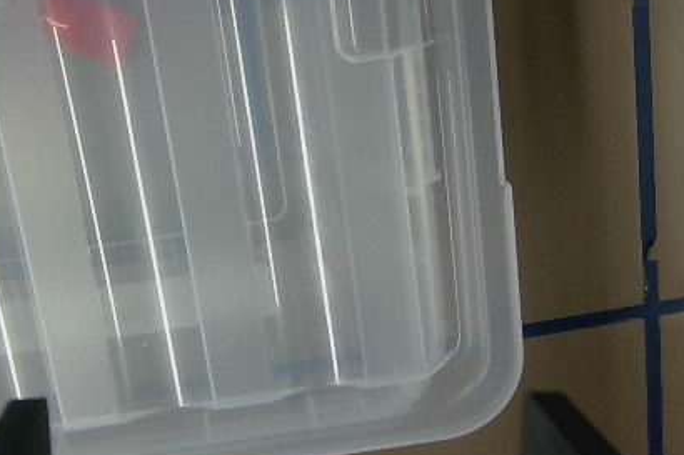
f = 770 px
- Could you tell me how far to the left or right the red block seen at (x=89, y=25) is from the fingers? Tell me briefly.
- Something like 3.1in left.
- How far is the red block seen at (x=89, y=25) from the tool's pointing line, up or down, in the wrist camera image? Tell me briefly.
- Move 3.6in up.
- Suppose you drive the end effector forward by 5in. Would you still come up short of the red block seen at (x=89, y=25)? True or false?
- True.
